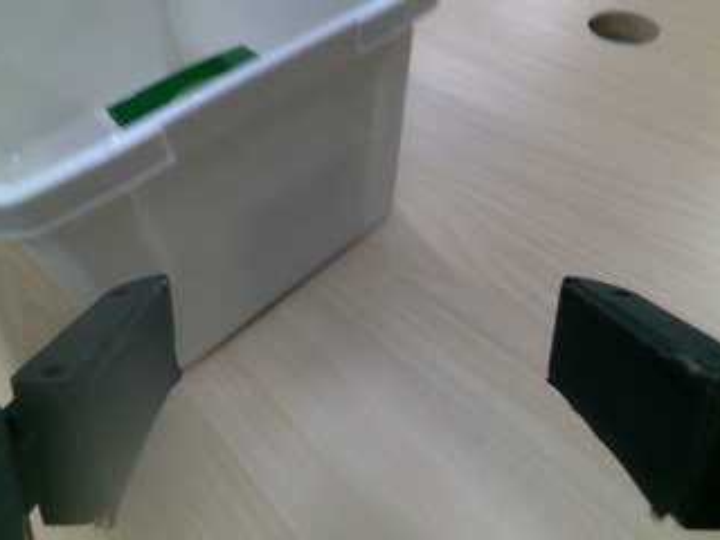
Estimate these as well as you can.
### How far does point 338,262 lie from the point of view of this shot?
25.9 cm

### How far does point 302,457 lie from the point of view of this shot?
20.1 cm

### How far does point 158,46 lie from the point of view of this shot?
33.2 cm

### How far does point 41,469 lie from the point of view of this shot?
6.3 cm

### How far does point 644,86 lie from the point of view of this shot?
34.2 cm

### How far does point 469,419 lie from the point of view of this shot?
21.1 cm

